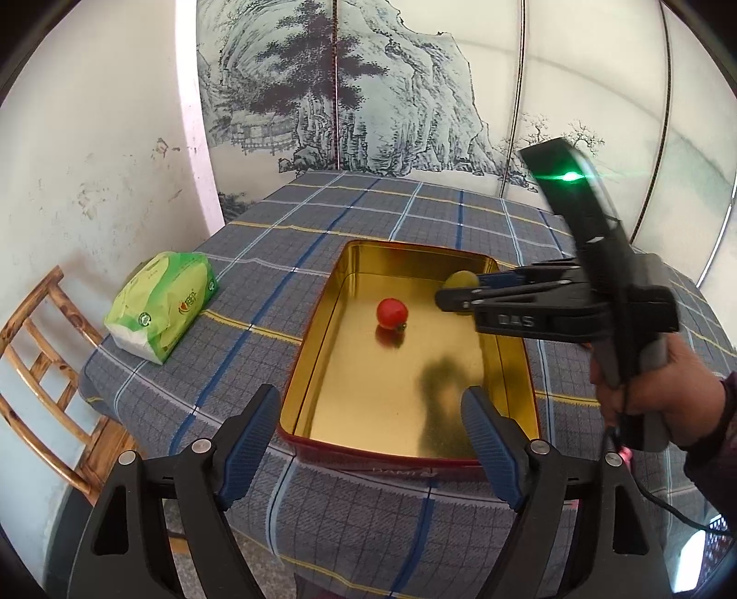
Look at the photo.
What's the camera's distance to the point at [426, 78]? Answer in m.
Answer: 0.541 m
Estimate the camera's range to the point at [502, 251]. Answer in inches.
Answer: 16.3 in
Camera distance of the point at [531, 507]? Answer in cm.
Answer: 4.8 cm
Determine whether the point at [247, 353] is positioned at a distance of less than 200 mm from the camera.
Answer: nope
